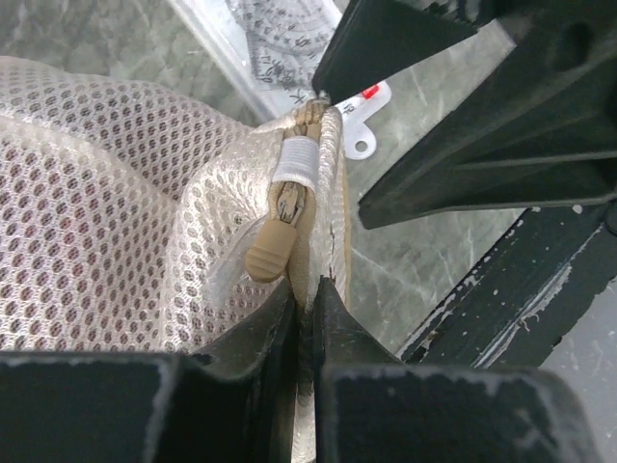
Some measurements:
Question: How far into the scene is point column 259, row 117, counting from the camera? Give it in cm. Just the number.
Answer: 26.1

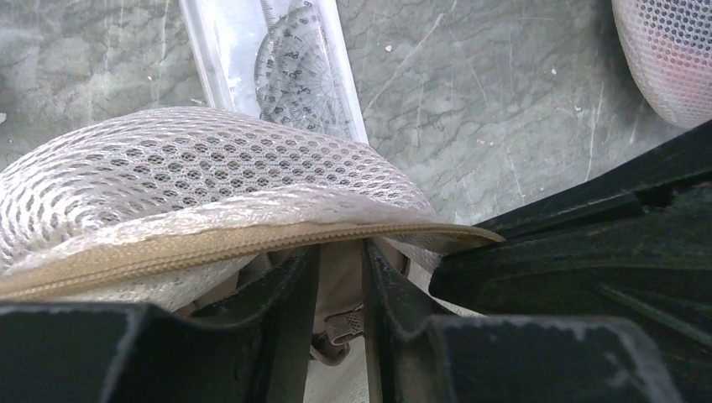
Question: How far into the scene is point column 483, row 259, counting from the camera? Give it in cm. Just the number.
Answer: 8.9

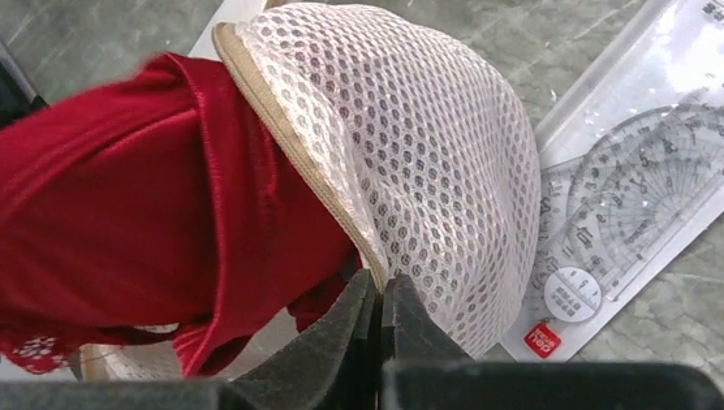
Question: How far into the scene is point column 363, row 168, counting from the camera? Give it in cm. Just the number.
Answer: 16.0

